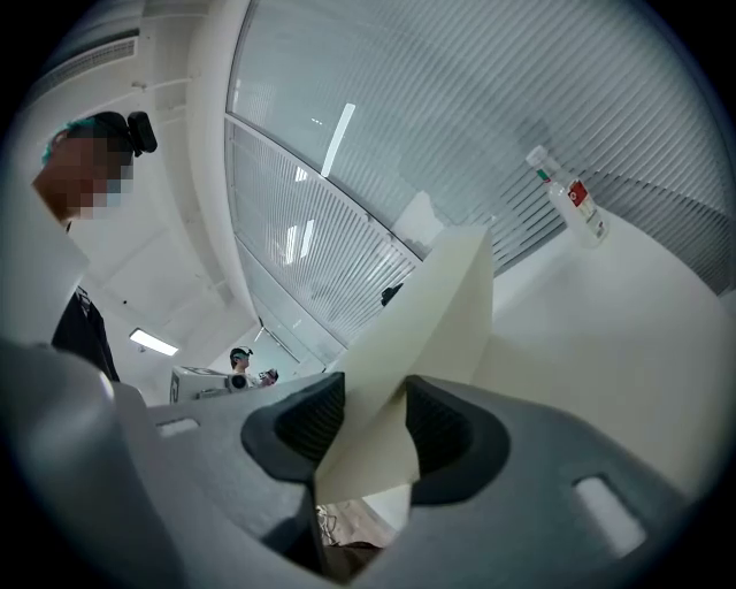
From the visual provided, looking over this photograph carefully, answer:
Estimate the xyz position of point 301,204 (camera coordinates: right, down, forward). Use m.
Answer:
(-0.326, -0.409, 0.765)

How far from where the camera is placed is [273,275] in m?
1.499

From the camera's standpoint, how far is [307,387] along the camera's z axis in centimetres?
8.6

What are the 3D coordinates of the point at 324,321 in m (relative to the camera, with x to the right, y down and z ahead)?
(-0.368, 0.275, 1.404)

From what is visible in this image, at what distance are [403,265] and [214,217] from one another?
95.77 inches

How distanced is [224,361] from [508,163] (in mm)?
5459

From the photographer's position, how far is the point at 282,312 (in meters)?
2.015

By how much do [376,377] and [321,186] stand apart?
73.8cm

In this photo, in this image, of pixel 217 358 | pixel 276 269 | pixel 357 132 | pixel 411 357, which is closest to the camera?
pixel 411 357

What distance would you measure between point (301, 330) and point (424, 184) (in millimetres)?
1980

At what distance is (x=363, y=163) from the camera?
495mm

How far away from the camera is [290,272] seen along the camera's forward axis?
1.242 metres

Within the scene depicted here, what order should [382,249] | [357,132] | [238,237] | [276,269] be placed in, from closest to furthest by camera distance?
[357,132]
[382,249]
[276,269]
[238,237]

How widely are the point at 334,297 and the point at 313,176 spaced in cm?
69.6

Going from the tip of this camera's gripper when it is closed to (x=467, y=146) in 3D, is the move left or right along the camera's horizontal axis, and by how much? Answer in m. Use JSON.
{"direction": "right", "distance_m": 0.250}

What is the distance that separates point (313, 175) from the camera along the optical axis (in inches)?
24.16

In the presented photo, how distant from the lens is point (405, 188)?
478 millimetres

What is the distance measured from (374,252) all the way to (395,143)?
1.298 ft

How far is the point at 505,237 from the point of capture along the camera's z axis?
0.395 m

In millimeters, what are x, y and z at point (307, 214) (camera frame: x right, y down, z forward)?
(-300, -360, 784)

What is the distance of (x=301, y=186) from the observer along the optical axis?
699 millimetres

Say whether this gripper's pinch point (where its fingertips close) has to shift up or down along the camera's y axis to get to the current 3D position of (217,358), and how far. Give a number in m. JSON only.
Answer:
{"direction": "down", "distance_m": 1.711}

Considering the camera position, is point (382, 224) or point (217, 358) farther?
point (217, 358)

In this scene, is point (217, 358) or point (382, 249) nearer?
point (382, 249)

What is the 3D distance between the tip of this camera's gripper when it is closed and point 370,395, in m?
0.022

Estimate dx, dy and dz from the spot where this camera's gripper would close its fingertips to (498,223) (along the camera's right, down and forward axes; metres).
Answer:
(0.354, -0.227, 0.281)

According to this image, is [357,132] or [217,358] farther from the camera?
[217,358]
